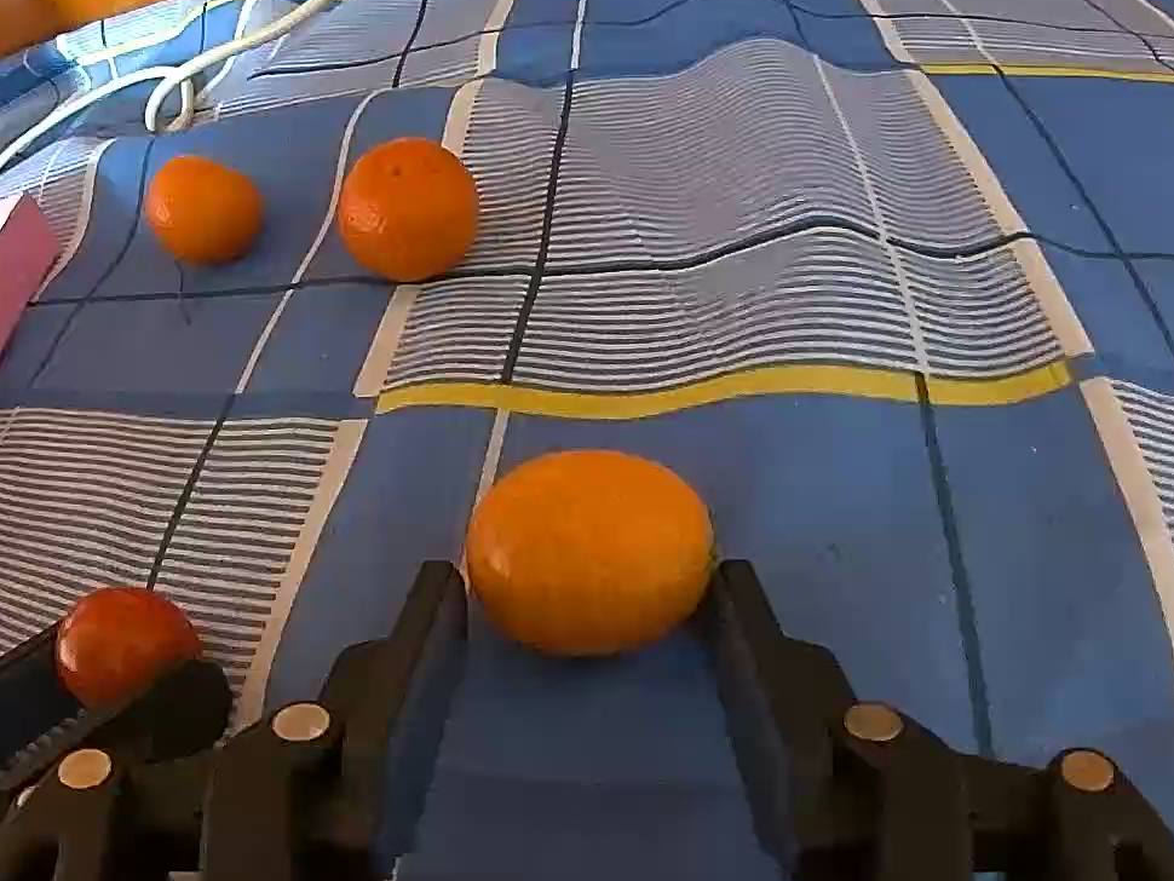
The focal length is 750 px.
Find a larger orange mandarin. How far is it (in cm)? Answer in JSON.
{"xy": [590, 551], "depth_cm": 10.5}
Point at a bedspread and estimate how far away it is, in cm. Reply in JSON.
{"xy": [1025, 530], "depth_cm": 12.1}
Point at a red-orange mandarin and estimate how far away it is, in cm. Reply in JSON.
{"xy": [124, 641], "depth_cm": 11.5}
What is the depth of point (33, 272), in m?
0.236
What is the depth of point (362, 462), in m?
0.161
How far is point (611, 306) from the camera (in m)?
0.181
